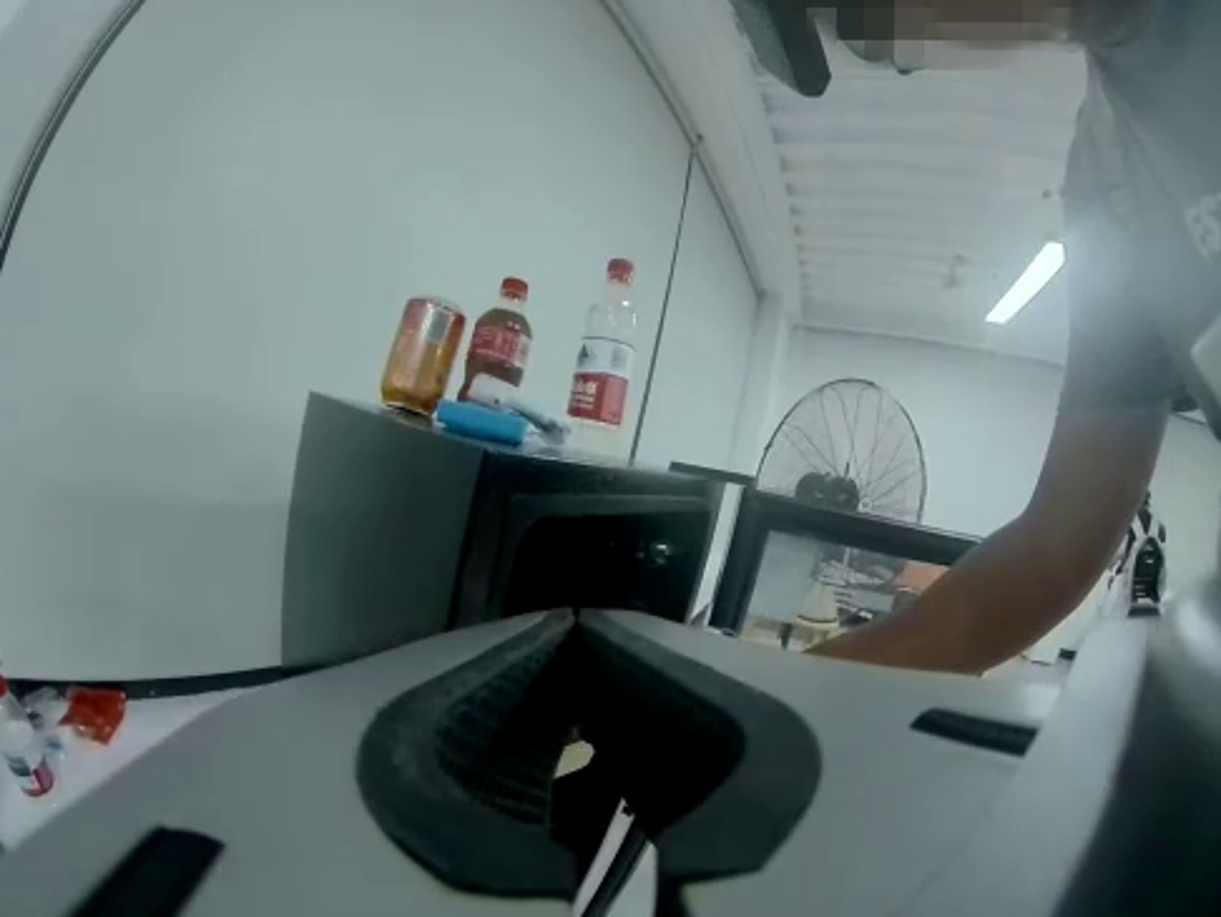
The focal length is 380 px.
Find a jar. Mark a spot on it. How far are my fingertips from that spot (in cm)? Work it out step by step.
Where the fingertips would meet: at (606, 597), depth ≈ 11.0 cm
Jar: at (425, 358), depth ≈ 35.1 cm
Ahead = object depth - fingertip depth = 35.1 - 11.0 = 24.1 cm
Right of the fingertips ≈ -15.9 cm
Down from the fingertips ≈ -11.7 cm
Straight-line distance = √(ahead² + right² + down²) = √(24.1² + (-15.9)² + (-11.7)²) = 31.2 cm
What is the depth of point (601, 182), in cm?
111.8
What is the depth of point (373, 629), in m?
0.212
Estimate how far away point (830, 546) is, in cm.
38.9
